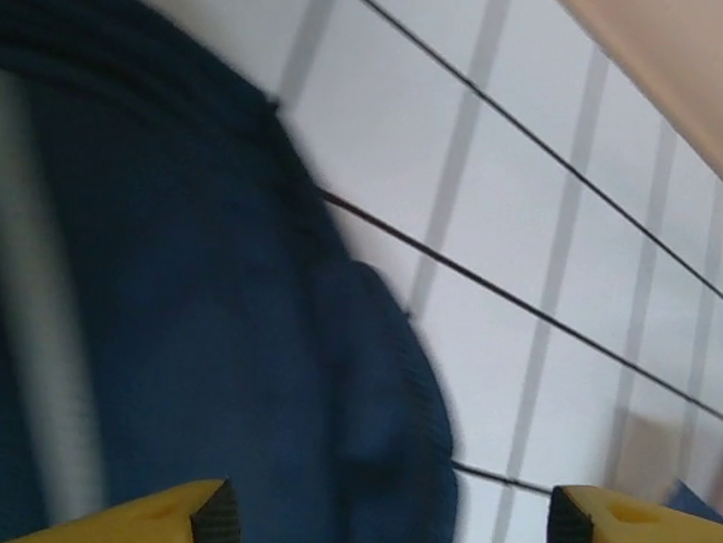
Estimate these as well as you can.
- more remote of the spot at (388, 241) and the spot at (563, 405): the spot at (563, 405)
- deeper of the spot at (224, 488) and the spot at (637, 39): the spot at (637, 39)
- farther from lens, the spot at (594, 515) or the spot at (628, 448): the spot at (628, 448)
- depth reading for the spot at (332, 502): 205mm
